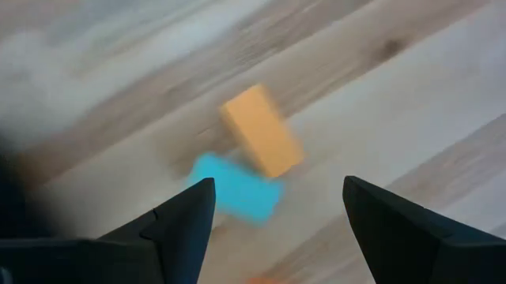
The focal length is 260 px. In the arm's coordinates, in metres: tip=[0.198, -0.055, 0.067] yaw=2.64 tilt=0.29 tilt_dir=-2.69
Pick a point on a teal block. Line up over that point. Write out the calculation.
Teal block: pixel (248, 193)
Spot straight below the gripper: (253, 160)
Gap right in the picture ≈ -0.003 m
Gap up in the picture ≈ -0.024 m
Picture right, in the arm's axes = (cos(yaw), sin(yaw)) = (cos(2.64), sin(2.64)) = (-0.877, 0.481)
Picture up, in the arm's axes = (-sin(yaw), cos(yaw)) = (-0.481, -0.877)
Move = gap right · picture right + gap up · picture up = -0.003 · (-0.877, 0.481) + (-0.024) · (-0.481, -0.877) = (0.014, 0.020) m
New position = tip + move = (0.198, -0.055) + (0.014, 0.020) = (0.212, -0.035) m
Length of the move = √(0.014² + 0.020²) = 0.024 m
Lined up to begin with (within 0.02 m)? 0.024 ≥ 0.02, so no
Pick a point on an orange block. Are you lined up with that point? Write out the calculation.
Orange block: pixel (250, 113)
Spot straight below the gripper: (253, 160)
Gap right in the picture ≈ -0.002 m
Gap up in the picture ≈ 0.033 m
Picture right, in the arm's axes = (cos(yaw), sin(yaw)) = (cos(2.64), sin(2.64)) = (-0.877, 0.481)
Picture up, in the arm's axes = (-sin(yaw), cos(yaw)) = (-0.481, -0.877)
Move = gap right · picture right + gap up · picture up = -0.002 · (-0.877, 0.481) + 0.033 · (-0.481, -0.877) = (-0.014, -0.030) m
New position = tip + move = (0.198, -0.055) + (-0.014, -0.030) = (0.184, -0.085) m
Length of the move = √((-0.014)² + (-0.030)²) = 0.033 m
Lined up (within 0.02 m)? 0.033 ≥ 0.02, so no
